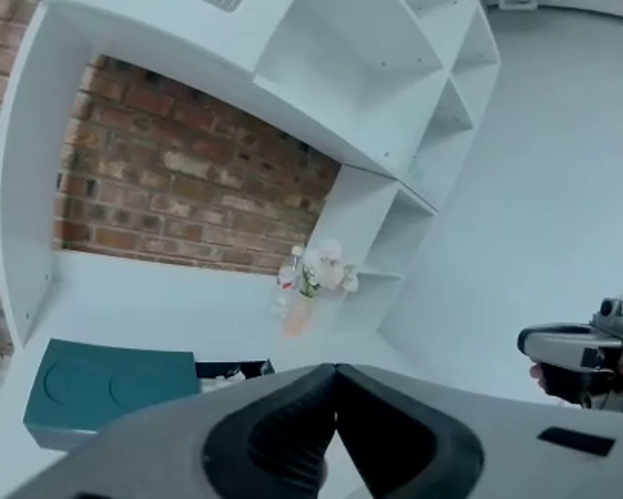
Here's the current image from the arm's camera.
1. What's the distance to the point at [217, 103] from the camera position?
20.2 in
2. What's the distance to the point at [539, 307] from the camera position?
24.5 in
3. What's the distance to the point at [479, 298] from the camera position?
31.4 in
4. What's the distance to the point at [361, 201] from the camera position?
24.3 in
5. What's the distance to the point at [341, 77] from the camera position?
22.1 in
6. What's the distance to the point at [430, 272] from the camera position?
38.4 in
